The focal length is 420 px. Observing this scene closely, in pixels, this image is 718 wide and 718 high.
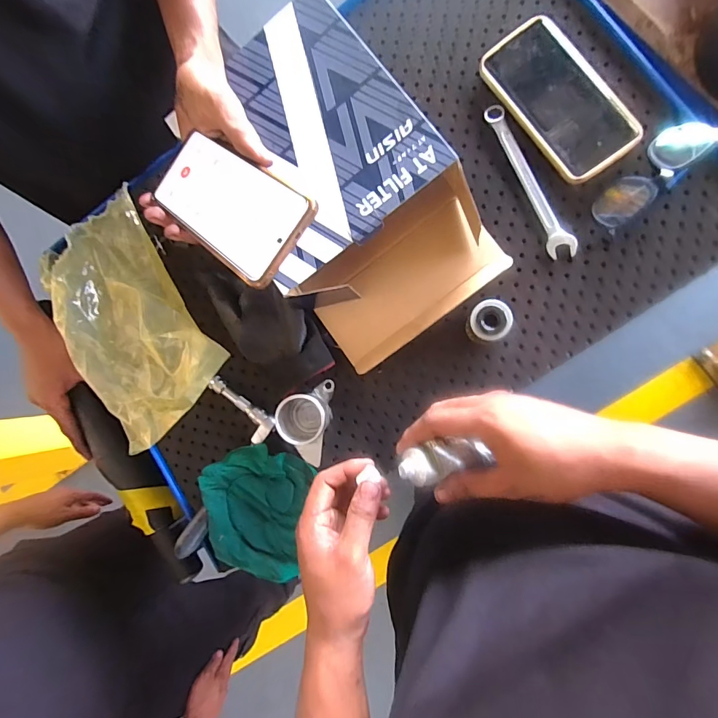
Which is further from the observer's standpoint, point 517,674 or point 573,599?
point 573,599

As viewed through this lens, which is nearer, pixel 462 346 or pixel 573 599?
pixel 573 599

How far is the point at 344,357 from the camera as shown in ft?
1.506

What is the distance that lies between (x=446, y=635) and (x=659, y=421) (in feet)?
5.048

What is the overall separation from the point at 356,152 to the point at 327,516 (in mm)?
324

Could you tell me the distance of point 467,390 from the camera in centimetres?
43.6

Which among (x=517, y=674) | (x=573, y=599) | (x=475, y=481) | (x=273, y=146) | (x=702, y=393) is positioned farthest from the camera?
(x=702, y=393)

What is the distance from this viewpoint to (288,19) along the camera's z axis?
400 millimetres

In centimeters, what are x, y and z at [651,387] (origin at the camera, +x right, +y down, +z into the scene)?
(101.5, 10.0, 144.9)

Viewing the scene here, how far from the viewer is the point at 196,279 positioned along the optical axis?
47.9 cm

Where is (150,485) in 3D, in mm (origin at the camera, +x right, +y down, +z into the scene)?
(-281, 170, 561)

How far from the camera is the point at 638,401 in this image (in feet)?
4.866

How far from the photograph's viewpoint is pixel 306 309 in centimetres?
45.3

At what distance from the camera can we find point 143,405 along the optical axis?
1.575ft

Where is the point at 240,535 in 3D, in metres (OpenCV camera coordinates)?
(-0.127, 0.190, 0.449)

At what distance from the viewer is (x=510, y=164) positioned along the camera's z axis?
430 mm

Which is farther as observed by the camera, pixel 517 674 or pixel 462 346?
pixel 462 346

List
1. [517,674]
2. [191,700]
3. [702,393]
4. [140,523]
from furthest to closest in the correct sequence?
[702,393]
[191,700]
[140,523]
[517,674]

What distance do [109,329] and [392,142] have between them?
1.213ft

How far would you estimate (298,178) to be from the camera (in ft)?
1.265

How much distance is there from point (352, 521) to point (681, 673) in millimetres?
214

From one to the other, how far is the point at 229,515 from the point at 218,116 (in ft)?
1.240

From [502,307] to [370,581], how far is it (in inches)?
9.93
